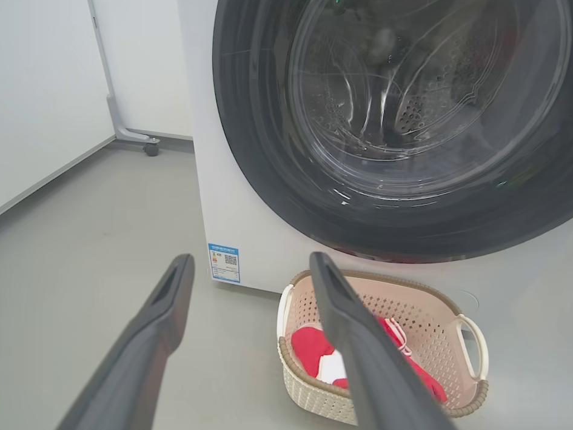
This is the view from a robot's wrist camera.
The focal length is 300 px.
Prompt: What is the depth separation between the spot at x=444, y=267 and the spot at x=65, y=59, the farther of the two?
(A) 24.1cm (B) 13.3cm (C) 7.4cm (D) 43.4cm
Response: A

Prompt: Which is at less depth: the washing machine at x=222, y=197 or the blue label at x=224, y=262?
(A) the blue label (B) the washing machine
Response: B

Prompt: Taking the spot at x=335, y=306 as the reference, how far behind it is the spot at x=126, y=60 in depth?
(A) 77.4cm (B) 51.8cm
Response: A

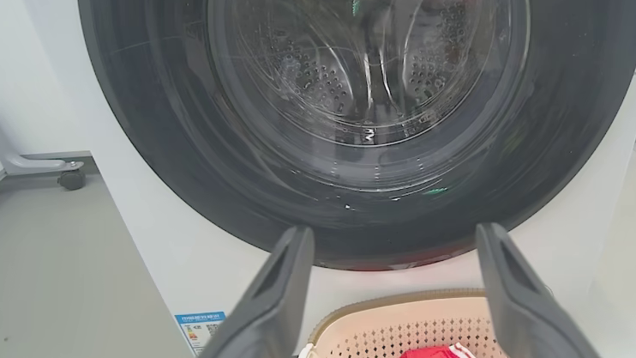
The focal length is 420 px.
Prompt: What is the depth separation between the steel drum at x=370, y=50 and the basket at x=388, y=335, the farther of the two?
(A) 7.6cm (B) 11.5cm (C) 5.0cm
Response: B

Prompt: Which is at less depth: the spot at x=8, y=219 or the spot at x=6, y=271?
(A) the spot at x=8, y=219 (B) the spot at x=6, y=271
Response: B

Prompt: Taking the spot at x=624, y=23 as the reference, how far behind it is the spot at x=470, y=311 in depth?
(A) 41.5cm (B) 23.5cm
Response: B

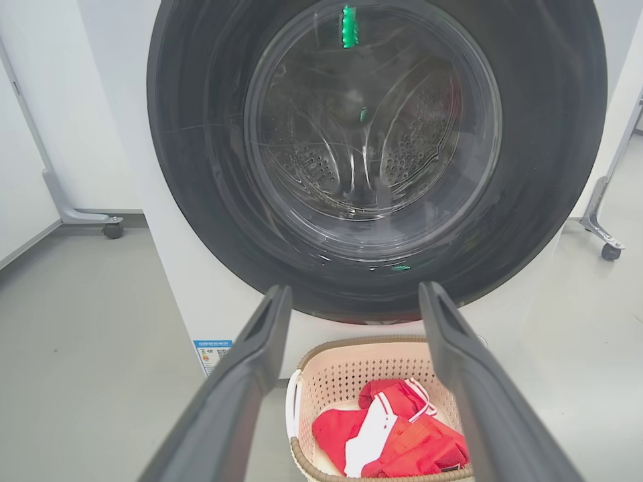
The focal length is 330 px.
Prompt: What is the depth separation between the spot at x=583, y=38 and the door at x=537, y=133, the farther of the two?
(A) 13.5cm (B) 9.3cm (C) 6.4cm
Response: C

Prompt: Which is at less depth: the basket at x=351, y=345 or the spot at x=406, y=255?
(A) the basket at x=351, y=345 (B) the spot at x=406, y=255
Response: B

Prompt: Taking the spot at x=424, y=89 as the reference, how far behind it is the spot at x=374, y=333 in depth?
(A) 30.8cm (B) 8.0cm (C) 60.4cm (D) 15.7cm
Response: D

